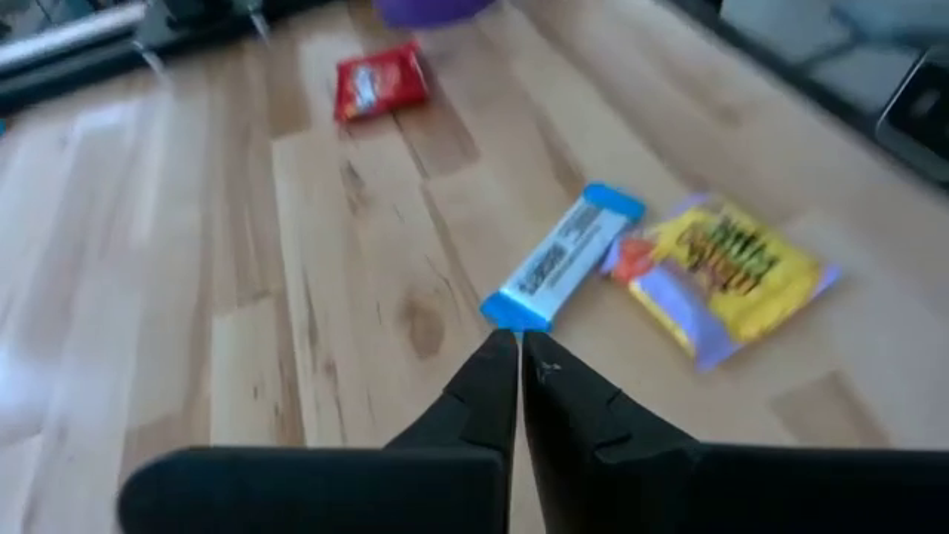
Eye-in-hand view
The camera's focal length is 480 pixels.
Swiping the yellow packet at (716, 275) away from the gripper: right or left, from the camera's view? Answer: right
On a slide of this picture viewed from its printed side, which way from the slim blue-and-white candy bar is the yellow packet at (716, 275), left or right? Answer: right
